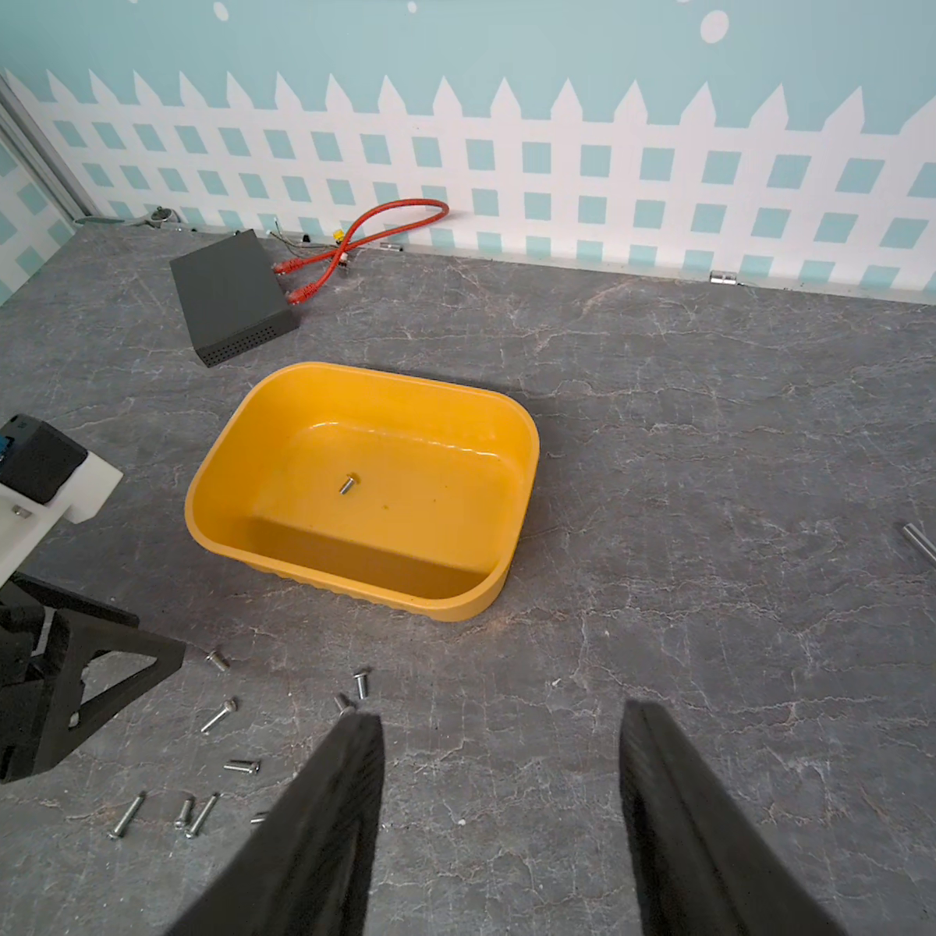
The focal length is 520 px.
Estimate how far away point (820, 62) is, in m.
0.439
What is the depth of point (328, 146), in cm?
60.0
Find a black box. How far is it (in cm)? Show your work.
Pixel: (234, 303)
Opposite edges: (184, 316), (275, 277)
Size in the image = √((275 − 184)² + (316 − 277)²) = 99 px
True size ≈ 10.2 cm
Depth = focal length × true size ÷ size in the image = 520 × 10.2 ÷ 99 = 53.6 cm
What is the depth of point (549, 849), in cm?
30.7
